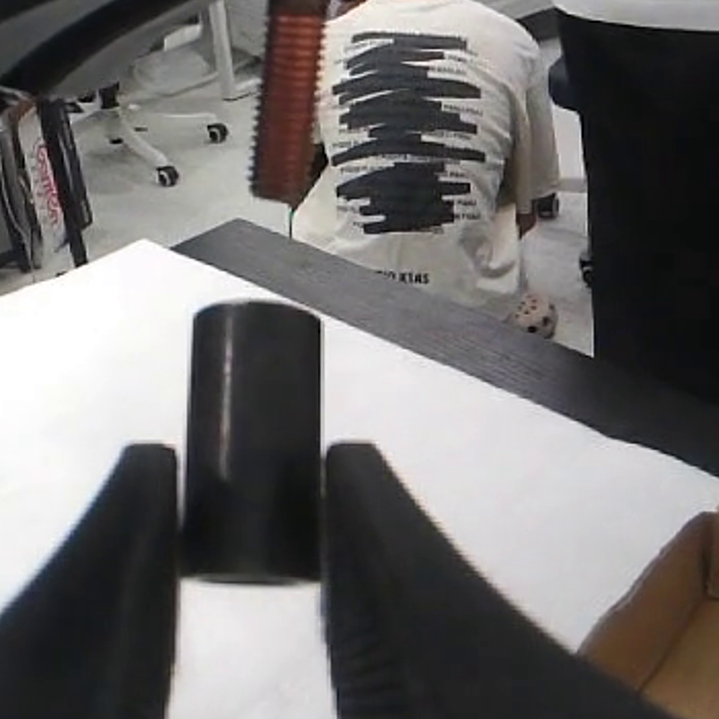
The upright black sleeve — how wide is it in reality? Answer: For the upright black sleeve, the width is 1.6 centimetres.
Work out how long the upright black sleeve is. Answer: The object referred to as the upright black sleeve is roughly 3.2 centimetres long.
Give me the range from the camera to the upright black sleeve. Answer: The distance between the lens and the upright black sleeve is 11.5 centimetres.
